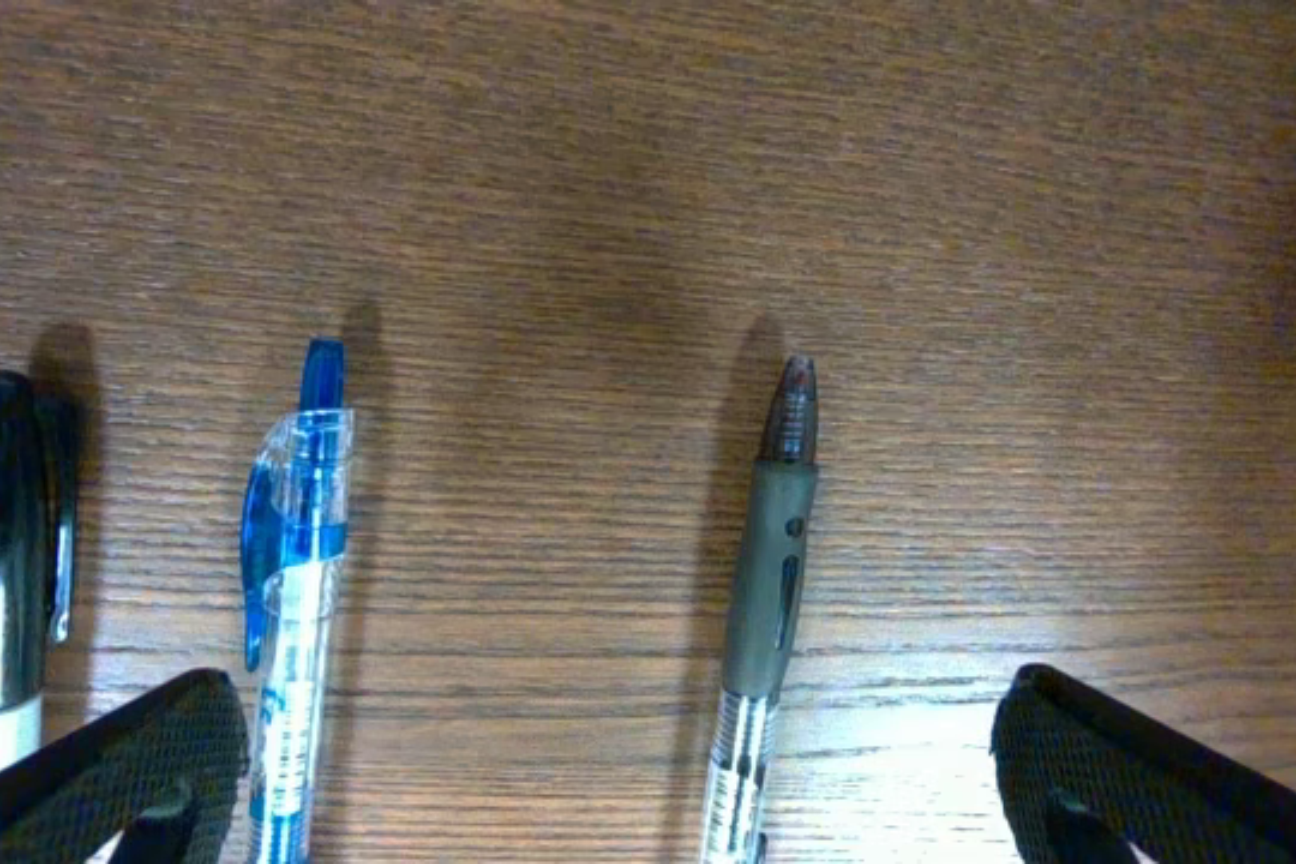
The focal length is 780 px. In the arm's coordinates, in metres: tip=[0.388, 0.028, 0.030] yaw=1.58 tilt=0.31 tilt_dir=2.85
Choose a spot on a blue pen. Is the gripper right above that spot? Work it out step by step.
Blue pen: at (298, 483)
Where the gripper would land: (605, 592)
Error right in the picture ~ -0.047 m
Error up in the picture ~ 0.022 m
Picture right, in the arm's axes = (cos(yaw), sin(yaw)) = (cos(1.58), sin(1.58)) = (-0.009, 1.000)
Picture up, in the arm's axes = (-sin(yaw), cos(yaw)) = (-1.000, -0.009)
Move = error right * picture right + error up * picture up = -0.047 * (-0.009, 1.000) + 0.022 * (-1.000, -0.009) = (-0.022, -0.047) m
New position = tip + move = (0.388, 0.028) + (-0.022, -0.047) = (0.366, -0.019) m
Length of the move = sqrt((-0.022)**2 + (-0.047)**2) = 0.052 m
Lined up (within 0.02 m)? 0.052 >= 0.02, so no
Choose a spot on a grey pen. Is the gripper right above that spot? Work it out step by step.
Grey pen: at (771, 555)
Where the gripper would land: (605, 592)
Error right in the picture ~ 0.026 m
Error up in the picture ~ 0.010 m
Picture right, in the arm's axes = (cos(yaw), sin(yaw)) = (cos(1.58), sin(1.58)) = (-0.009, 1.000)
Picture up, in the arm's axes = (-sin(yaw), cos(yaw)) = (-1.000, -0.009)
Move = error right * picture right + error up * picture up = 0.026 * (-0.009, 1.000) + 0.010 * (-1.000, -0.009) = (-0.010, 0.026) m
New position = tip + move = (0.388, 0.028) + (-0.010, 0.026) = (0.378, 0.054) m
Length of the move = sqrt((-0.010)**2 + 0.026**2) = 0.028 m
Lined up (within 0.02 m)? 0.028 >= 0.02, so no
